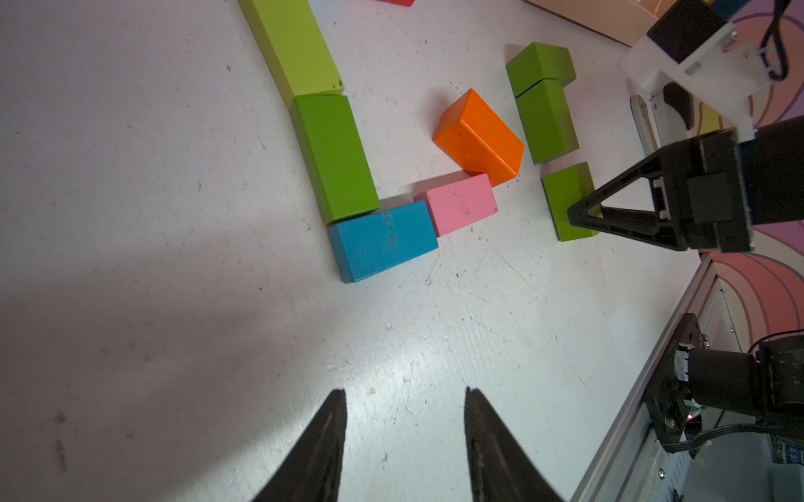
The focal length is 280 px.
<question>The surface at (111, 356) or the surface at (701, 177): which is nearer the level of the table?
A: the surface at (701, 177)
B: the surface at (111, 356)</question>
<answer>B</answer>
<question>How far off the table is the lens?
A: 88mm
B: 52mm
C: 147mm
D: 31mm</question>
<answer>C</answer>
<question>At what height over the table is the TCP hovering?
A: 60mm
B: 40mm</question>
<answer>A</answer>
